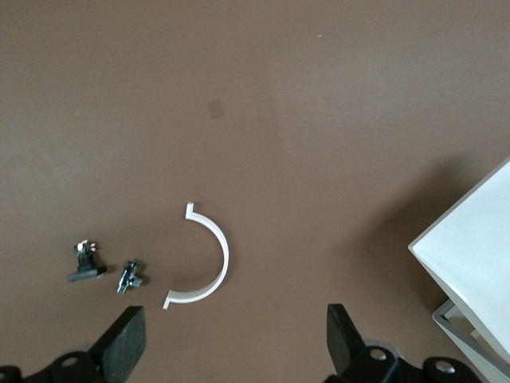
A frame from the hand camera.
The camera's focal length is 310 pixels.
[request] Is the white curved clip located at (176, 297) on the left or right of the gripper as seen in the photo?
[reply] Left
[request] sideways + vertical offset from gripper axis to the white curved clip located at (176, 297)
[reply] Left by 135 millimetres, down by 153 millimetres
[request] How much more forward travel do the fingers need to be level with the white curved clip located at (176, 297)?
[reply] 373 millimetres
